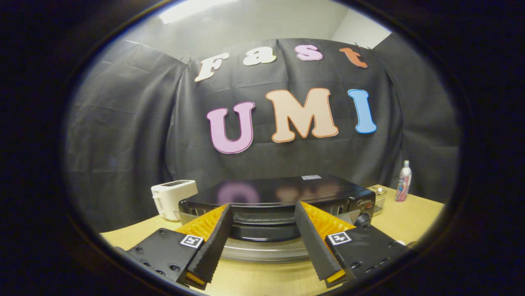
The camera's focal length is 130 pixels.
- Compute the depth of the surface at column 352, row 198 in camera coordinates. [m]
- 0.161m
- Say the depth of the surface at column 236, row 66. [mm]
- 745mm
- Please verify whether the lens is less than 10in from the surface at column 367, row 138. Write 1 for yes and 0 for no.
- 0
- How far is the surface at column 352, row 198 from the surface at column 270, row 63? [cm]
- 93.0cm
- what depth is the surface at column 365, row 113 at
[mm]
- 590mm
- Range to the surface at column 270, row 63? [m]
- 0.696m
